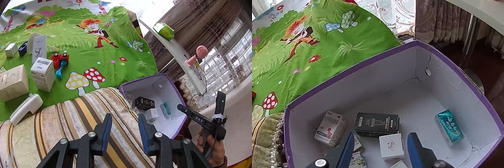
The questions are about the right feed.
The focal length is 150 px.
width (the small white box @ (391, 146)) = 39 mm
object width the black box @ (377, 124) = 46 mm
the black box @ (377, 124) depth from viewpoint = 272 mm
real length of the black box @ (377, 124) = 83 mm
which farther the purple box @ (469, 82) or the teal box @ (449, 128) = the teal box
